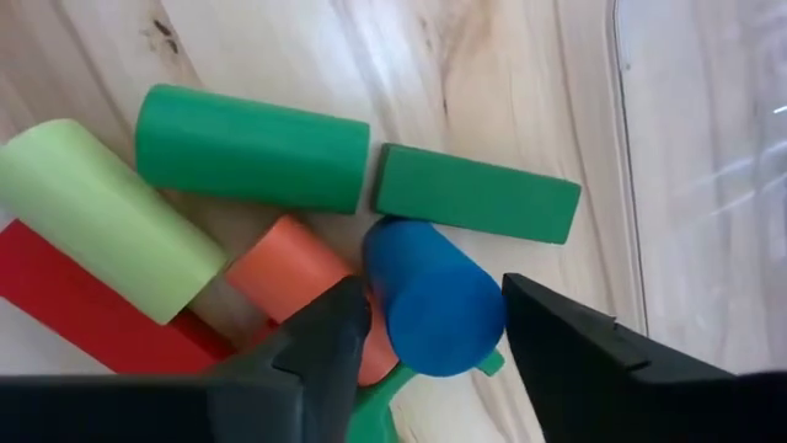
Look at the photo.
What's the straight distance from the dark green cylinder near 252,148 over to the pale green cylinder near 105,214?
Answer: 4.4 centimetres
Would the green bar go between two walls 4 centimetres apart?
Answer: Yes
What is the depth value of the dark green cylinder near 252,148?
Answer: 10.9 centimetres
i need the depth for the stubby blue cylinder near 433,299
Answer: 9.3 centimetres
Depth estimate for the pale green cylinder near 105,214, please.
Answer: 10.8 centimetres
